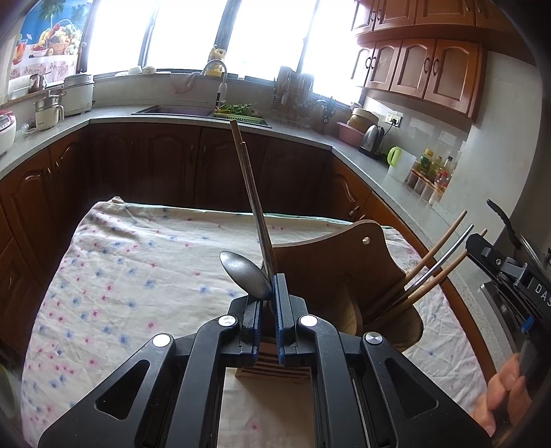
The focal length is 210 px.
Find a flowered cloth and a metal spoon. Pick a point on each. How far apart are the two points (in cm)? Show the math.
Flowered cloth: pixel (138, 276), depth ≈ 25.8 cm
Metal spoon: pixel (246, 274), depth ≈ 10.4 cm
Offset in the image plane ≈ 17.8 cm
Depth offset = 25.8 - 10.4 = 15.4 cm
Total distance = √(offset in the image plane² + depth offset²) = √(17.8² + 15.4²) = 23.5 cm
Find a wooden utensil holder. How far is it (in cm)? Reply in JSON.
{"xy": [331, 265], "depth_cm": 16.3}
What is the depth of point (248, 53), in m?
1.265
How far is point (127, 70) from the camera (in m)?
1.116
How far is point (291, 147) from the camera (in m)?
1.081
